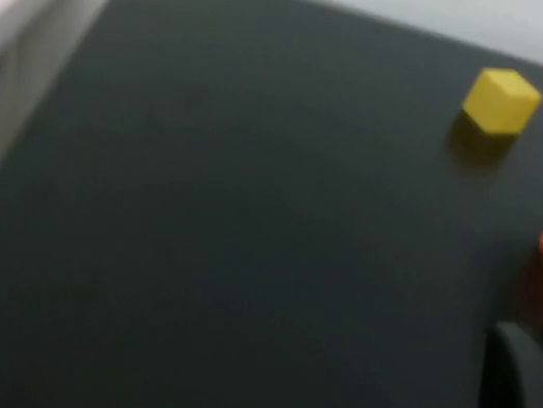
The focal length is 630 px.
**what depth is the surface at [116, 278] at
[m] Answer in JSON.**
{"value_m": 0.277}

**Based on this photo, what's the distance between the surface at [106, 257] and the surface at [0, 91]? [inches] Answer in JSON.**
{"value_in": 16.3}

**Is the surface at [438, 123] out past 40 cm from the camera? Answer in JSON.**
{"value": true}

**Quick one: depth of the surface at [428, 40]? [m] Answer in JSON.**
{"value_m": 0.635}

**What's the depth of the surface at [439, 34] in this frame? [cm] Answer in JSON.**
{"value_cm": 65.5}

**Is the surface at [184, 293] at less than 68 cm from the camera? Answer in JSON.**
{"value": true}

